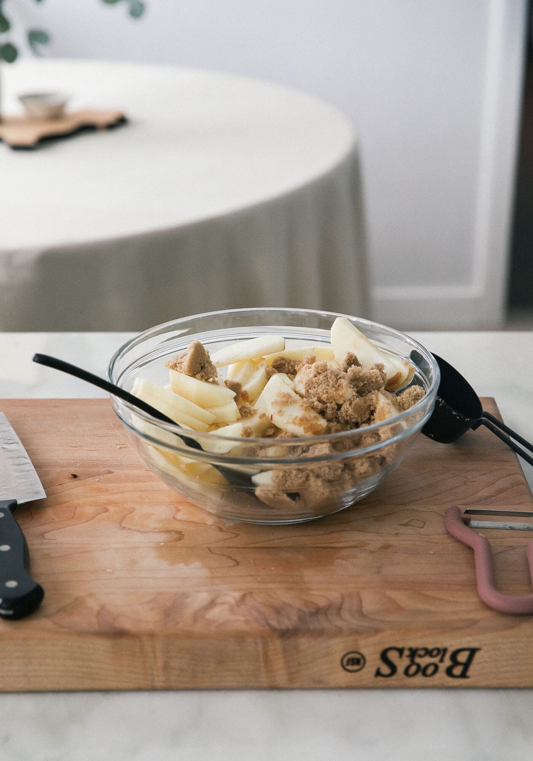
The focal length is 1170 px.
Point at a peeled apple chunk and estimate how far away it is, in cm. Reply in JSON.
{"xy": [369, 354], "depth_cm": 100.7}
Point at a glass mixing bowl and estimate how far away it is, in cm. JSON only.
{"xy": [264, 459], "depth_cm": 87.0}
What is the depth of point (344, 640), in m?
0.849
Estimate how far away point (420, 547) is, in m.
0.935
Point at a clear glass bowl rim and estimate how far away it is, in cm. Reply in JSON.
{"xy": [261, 441], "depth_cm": 85.4}
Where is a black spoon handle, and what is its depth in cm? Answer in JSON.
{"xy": [109, 390], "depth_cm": 89.9}
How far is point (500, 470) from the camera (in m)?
1.047
